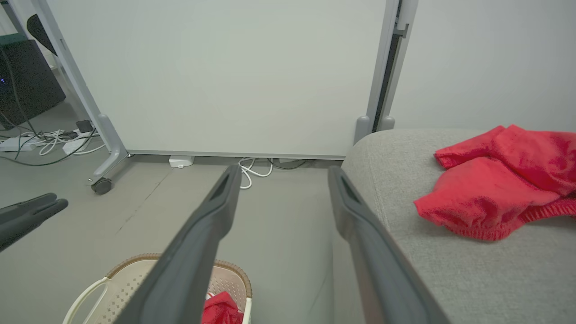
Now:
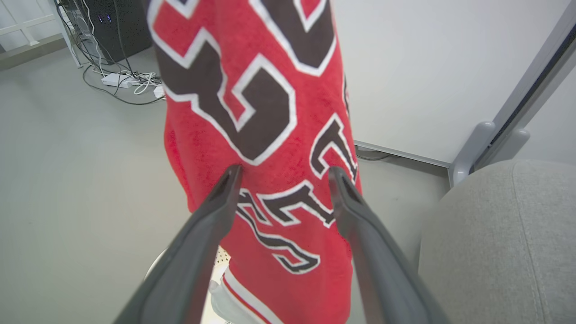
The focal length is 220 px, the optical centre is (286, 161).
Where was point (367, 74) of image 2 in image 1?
[265, 96]
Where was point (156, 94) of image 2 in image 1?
[66, 151]
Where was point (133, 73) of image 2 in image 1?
[37, 133]
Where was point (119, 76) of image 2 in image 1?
[20, 139]
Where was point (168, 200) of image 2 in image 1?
[89, 254]
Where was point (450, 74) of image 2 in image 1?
[324, 85]
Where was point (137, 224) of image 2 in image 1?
[54, 288]
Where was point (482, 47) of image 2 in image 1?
[339, 61]
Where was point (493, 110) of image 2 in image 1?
[364, 106]
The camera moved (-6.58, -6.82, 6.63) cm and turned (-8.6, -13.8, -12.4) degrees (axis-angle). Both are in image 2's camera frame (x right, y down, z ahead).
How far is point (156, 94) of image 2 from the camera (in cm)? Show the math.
Same point in image 1: (66, 151)
Lens distortion: too large to triangulate
Depth by eye ≈ 114.9 cm
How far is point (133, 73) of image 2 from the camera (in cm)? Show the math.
Same point in image 1: (37, 133)
Lens distortion: too large to triangulate
Depth by eye ≈ 130.7 cm
